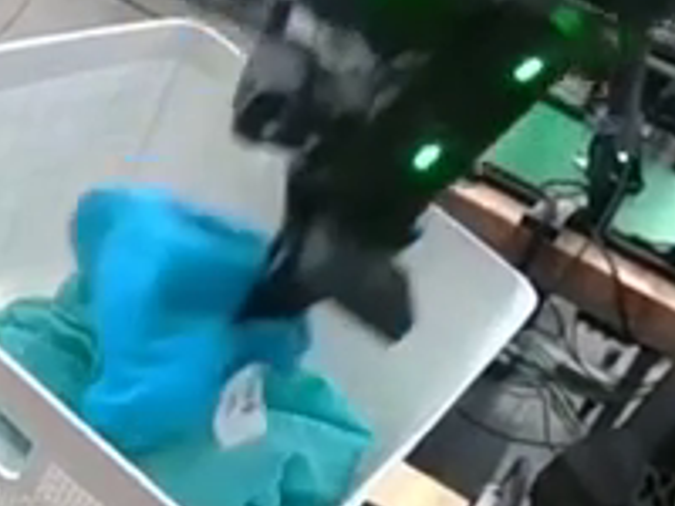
What's the depth to the spot at (187, 379)? Answer in inches. Number only. 21.0
Give me the depth of the spot at (308, 75). Answer in inches. Number only. 19.2
Estimate depth: the spot at (271, 494). Answer in inches. Number only. 22.7
How much larger is the depth of the spot at (626, 268) than that of the spot at (8, 460)? Answer in inches. Number only. 55.7
How far back from the lens is the spot at (541, 170)? Answer in inches. Number only. 79.7
I'm checking: the spot at (474, 72) further than 40 inches from the camera? No
Any idea how far the spot at (474, 72) is from the spot at (8, 460)? Answer in inches. Number only. 10.2
